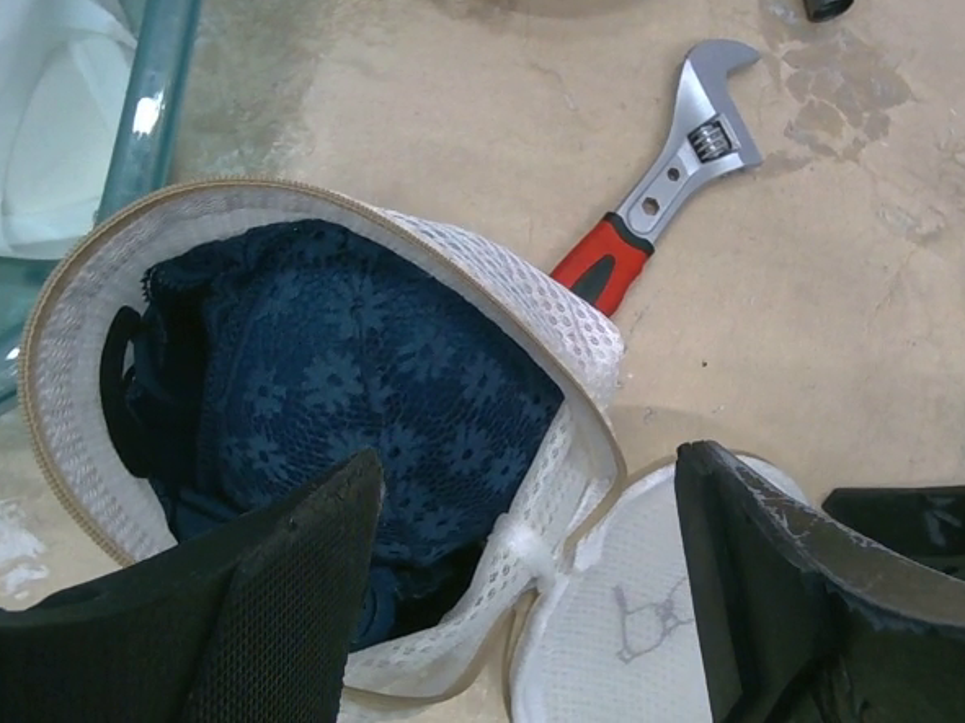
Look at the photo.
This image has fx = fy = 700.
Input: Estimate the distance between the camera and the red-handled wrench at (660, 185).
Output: Roughly 34.1 cm.
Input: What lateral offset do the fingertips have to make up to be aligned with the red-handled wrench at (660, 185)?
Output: 4.8 cm right.
